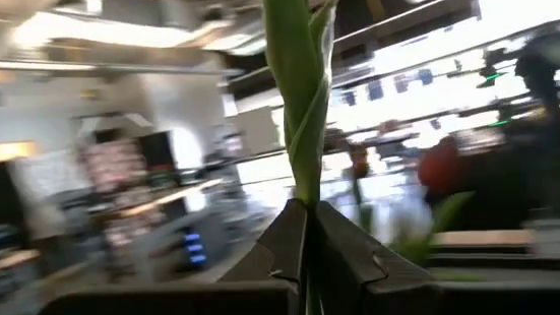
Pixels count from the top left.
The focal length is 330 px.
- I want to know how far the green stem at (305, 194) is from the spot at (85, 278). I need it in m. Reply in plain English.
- Around 3.95 m.
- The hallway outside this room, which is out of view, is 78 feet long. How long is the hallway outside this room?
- The hallway is 78 feet long.
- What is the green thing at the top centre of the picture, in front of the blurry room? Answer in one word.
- Plant
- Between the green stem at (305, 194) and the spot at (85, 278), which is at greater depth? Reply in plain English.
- The more distant is the spot at (85, 278).
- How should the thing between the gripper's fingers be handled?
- Gently, without crushing it.
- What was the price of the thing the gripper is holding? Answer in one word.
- Unknown
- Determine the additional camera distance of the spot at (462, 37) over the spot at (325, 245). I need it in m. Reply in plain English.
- Estimated 3.80 m.
